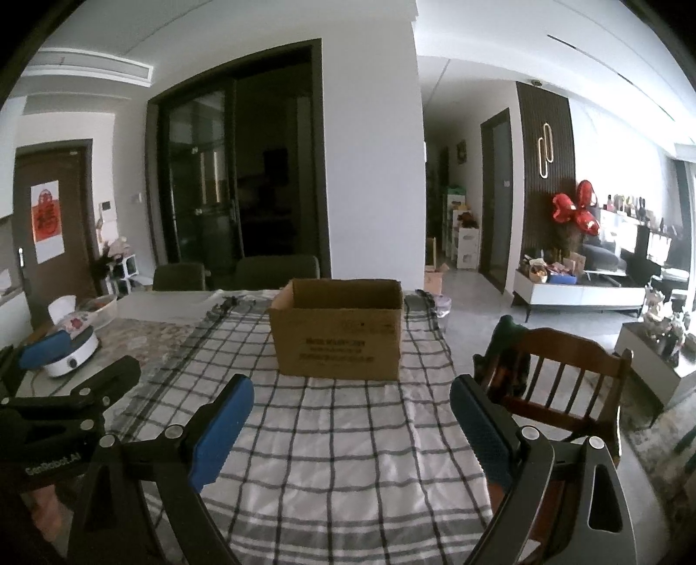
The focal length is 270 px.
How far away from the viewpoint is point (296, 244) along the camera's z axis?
1890mm

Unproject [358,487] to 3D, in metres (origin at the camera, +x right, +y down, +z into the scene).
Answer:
(0.008, 0.240, 0.281)

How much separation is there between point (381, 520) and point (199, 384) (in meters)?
0.43

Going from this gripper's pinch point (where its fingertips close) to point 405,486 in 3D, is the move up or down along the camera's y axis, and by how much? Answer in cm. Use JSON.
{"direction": "down", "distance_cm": 20.1}

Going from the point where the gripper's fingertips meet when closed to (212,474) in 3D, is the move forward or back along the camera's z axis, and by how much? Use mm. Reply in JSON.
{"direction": "back", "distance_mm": 61}

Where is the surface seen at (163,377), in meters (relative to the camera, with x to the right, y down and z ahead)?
(-0.425, 0.177, 0.479)

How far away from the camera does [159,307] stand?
2.854ft

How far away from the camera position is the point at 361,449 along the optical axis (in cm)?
34.3

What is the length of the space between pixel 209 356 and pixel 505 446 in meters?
0.64

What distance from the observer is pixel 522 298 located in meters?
2.13

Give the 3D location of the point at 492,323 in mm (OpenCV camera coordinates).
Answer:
(1218, 206, 2099)

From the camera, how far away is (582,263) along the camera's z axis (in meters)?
1.85

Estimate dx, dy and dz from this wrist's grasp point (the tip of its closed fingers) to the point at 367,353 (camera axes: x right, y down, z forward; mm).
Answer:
(26, 58, 332)

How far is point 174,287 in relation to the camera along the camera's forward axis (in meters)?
1.06

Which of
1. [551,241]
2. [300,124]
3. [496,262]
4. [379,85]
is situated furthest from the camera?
[496,262]

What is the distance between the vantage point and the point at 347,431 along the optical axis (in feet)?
1.23

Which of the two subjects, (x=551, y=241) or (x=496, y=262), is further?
(x=496, y=262)

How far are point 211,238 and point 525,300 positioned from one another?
2.86m

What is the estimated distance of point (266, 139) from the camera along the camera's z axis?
1.59 m

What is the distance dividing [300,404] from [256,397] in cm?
8.6

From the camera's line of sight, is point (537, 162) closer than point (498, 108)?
Yes

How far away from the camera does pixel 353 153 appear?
1.43 m

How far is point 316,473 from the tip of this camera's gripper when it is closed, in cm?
26.9

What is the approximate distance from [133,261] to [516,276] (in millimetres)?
3604

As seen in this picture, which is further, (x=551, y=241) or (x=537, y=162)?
(x=551, y=241)

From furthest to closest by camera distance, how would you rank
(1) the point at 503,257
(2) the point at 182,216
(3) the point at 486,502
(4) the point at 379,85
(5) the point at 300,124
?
(1) the point at 503,257, (2) the point at 182,216, (5) the point at 300,124, (4) the point at 379,85, (3) the point at 486,502

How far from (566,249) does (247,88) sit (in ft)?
10.31
